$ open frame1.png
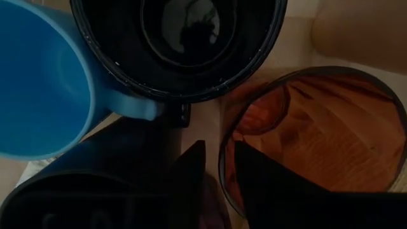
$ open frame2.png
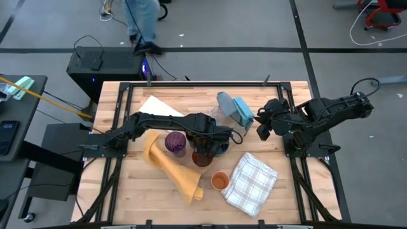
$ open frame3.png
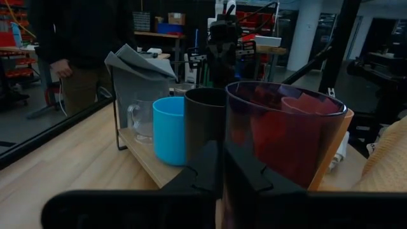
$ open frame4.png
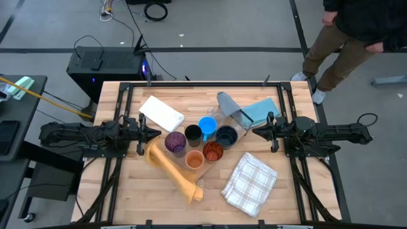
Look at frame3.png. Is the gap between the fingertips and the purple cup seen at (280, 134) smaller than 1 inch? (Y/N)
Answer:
N.
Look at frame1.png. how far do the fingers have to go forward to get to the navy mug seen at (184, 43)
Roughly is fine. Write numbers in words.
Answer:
Four inches.
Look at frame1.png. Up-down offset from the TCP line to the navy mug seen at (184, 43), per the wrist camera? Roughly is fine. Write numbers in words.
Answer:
Up two inches.
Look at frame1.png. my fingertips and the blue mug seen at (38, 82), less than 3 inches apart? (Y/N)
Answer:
N.
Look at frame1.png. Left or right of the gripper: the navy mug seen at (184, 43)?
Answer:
Left.
